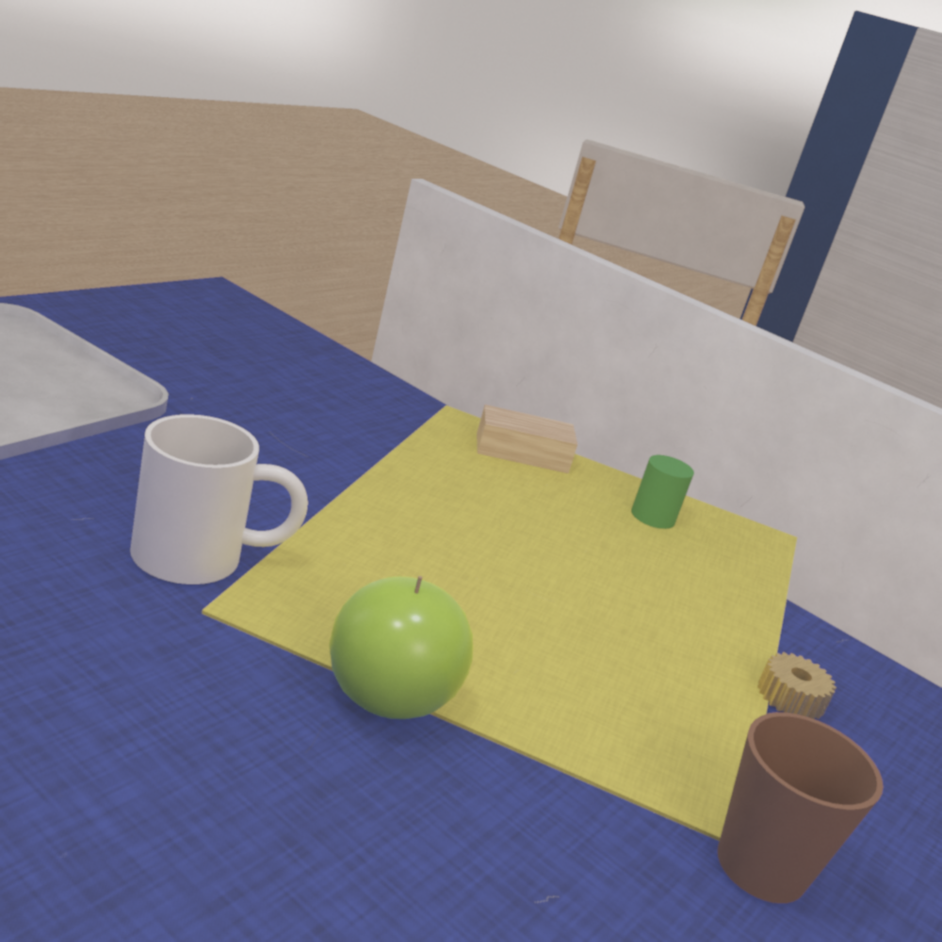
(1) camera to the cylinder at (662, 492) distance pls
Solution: 35.8 inches
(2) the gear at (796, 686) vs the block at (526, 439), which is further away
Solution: the block
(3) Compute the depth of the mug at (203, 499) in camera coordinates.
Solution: 26.3 inches
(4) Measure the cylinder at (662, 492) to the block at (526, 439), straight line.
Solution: 5.1 inches
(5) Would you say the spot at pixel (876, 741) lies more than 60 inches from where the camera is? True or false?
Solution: false
